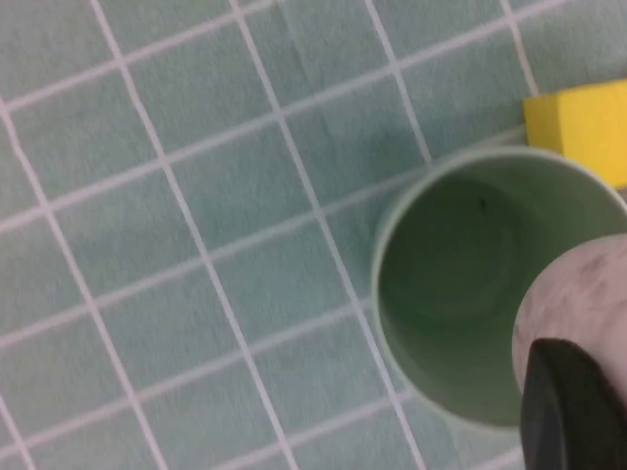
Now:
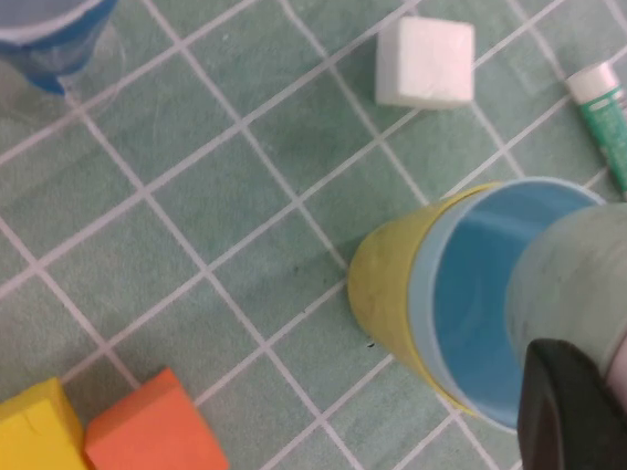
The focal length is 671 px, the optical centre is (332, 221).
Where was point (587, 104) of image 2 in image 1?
out of view
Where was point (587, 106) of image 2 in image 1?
out of view
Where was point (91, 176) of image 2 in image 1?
out of view
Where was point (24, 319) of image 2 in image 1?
[598, 21]
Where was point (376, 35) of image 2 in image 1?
out of view
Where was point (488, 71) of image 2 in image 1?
out of view
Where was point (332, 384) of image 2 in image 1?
out of view
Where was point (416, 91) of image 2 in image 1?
out of view
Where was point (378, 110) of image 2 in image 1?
out of view
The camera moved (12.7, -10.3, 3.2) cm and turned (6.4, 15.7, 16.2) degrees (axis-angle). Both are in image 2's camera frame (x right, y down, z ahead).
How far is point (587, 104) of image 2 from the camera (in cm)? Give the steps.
In image 1: out of view, so can't triangulate
Depth by eye ≈ 33.5 cm
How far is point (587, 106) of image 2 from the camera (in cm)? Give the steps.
In image 1: out of view, so can't triangulate
Depth by eye ≈ 33.5 cm
